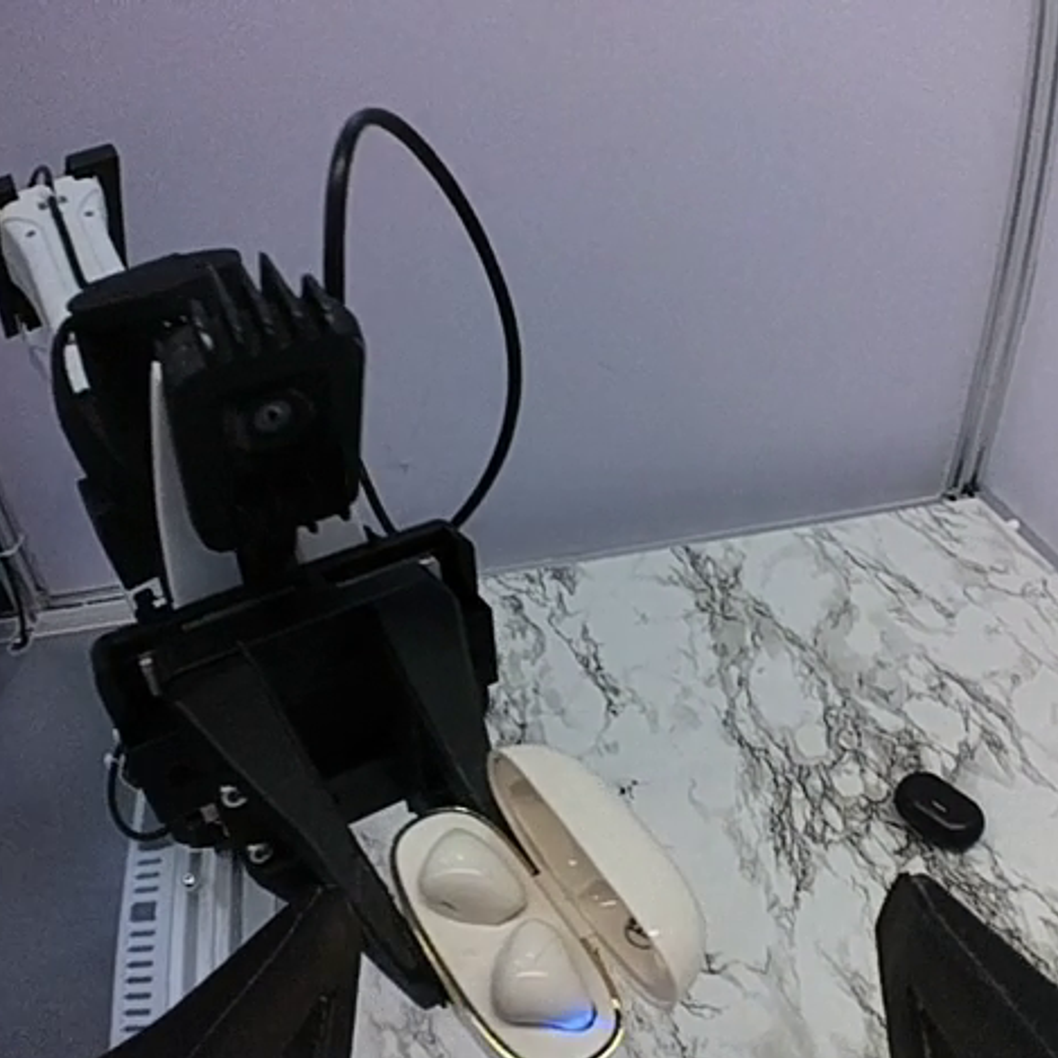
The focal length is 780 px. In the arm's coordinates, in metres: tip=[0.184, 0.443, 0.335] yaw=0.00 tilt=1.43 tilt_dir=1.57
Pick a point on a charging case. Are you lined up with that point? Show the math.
Charging case: pixel (596, 878)
Spot straight below the gripper: (618, 1002)
Offset right in the picture ≈ -0.004 m
Offset up in the picture ≈ 0.018 m
Picture right, in the arm's axes = (cos(yaw), sin(yaw)) = (cos(0.00), sin(0.00)) = (1.000, 0.000)
Picture up, in the arm's axes = (-sin(yaw), cos(yaw)) = (0.000, 1.000)
Move = offset right · picture right + offset up · picture up = -0.004 · (1.000, 0.000) + 0.018 · (0.000, 1.000) = (-0.004, 0.018) m
Goal = tip + move = (0.184, 0.443) + (-0.004, 0.018) = (0.180, 0.461) m
Distance to move = √((-0.004)² + 0.018²) = 0.018 m
Lined up (within 0.02 m)? 0.018 < 0.02, so yes
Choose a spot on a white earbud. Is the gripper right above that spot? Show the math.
White earbud: pixel (470, 885)
Spot straight below the gripper: (618, 1002)
Offset right in the picture ≈ -0.024 m
Offset up in the picture ≈ 0.015 m
Picture right, in the arm's axes = (cos(yaw), sin(yaw)) = (cos(0.00), sin(0.00)) = (1.000, 0.000)
Picture up, in the arm's axes = (-sin(yaw), cos(yaw)) = (0.000, 1.000)
Move = offset right · picture right + offset up · picture up = -0.024 · (1.000, 0.000) + 0.015 · (0.000, 1.000) = (-0.024, 0.015) m
Goal = tip + move = (0.184, 0.443) + (-0.024, 0.015) = (0.160, 0.458) m
Distance to move = √((-0.024)² + 0.015²) = 0.028 m
Lined up (within 0.02 m)? 0.028 ≥ 0.02, so no
